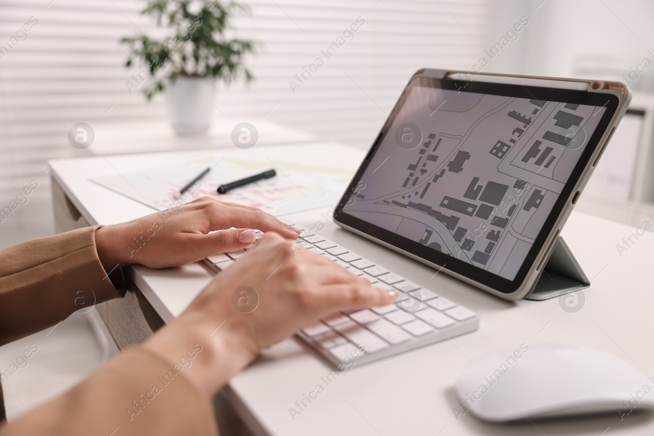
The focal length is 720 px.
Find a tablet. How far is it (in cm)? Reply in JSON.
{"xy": [480, 171], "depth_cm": 65.1}
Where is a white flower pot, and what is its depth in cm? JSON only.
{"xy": [191, 104], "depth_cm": 158.5}
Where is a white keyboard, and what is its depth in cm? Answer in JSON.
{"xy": [375, 323], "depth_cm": 54.2}
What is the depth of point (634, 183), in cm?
184.7
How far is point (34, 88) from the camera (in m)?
1.63
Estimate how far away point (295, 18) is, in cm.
198.6
